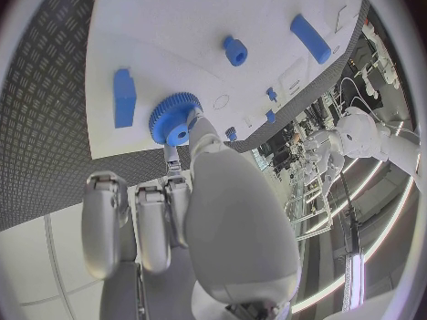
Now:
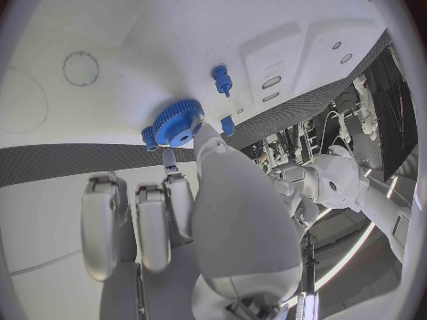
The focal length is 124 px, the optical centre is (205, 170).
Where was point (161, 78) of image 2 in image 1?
[246, 100]
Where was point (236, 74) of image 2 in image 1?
[276, 88]
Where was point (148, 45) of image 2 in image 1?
[247, 88]
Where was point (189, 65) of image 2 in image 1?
[258, 91]
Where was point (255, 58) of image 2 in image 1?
[285, 78]
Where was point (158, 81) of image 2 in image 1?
[245, 102]
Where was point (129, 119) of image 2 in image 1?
[224, 124]
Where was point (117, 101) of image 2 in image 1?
[225, 114]
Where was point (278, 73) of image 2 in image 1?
[297, 78]
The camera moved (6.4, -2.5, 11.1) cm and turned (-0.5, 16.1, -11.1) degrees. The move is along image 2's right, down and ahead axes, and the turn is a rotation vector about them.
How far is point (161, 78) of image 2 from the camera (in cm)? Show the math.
In image 1: (246, 100)
Lens distortion: too large to triangulate
Depth ≈ 8.2 cm
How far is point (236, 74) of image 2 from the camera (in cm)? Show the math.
In image 1: (276, 88)
Lens distortion: too large to triangulate
Depth ≈ 10.5 cm
